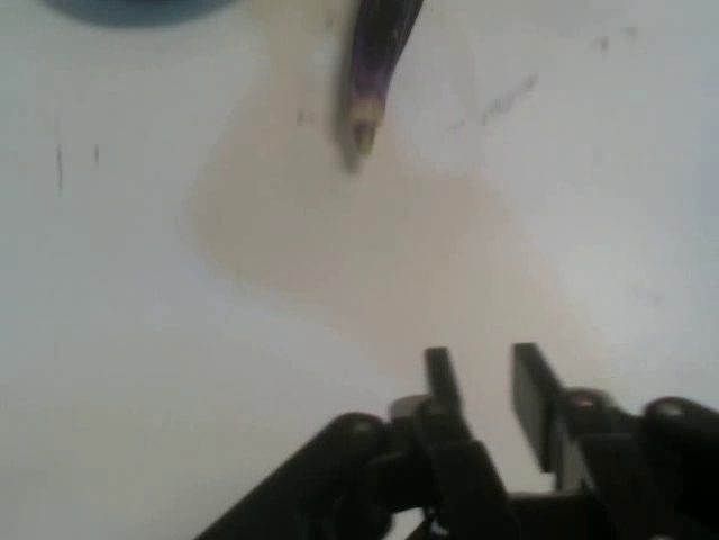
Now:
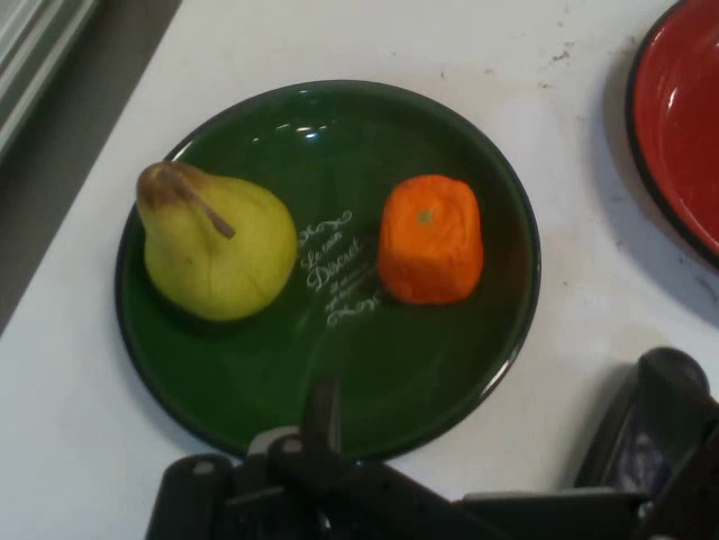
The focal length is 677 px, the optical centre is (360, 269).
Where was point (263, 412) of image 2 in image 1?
out of view
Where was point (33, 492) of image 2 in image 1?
out of view
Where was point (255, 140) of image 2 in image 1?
out of view
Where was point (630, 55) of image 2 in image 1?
out of view
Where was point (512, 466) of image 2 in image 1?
out of view
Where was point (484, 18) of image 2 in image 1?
out of view
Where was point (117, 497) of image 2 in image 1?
[37, 53]
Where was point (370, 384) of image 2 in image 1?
out of view
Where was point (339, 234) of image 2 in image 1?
out of view
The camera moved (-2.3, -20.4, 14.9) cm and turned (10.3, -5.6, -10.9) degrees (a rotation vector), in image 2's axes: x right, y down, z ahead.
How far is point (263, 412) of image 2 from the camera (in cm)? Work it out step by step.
Same point in image 1: out of view, so can't triangulate
Depth by eye ≈ 35.3 cm
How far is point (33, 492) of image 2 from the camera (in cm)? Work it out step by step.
Same point in image 1: out of view, so can't triangulate
Depth by eye ≈ 34.3 cm
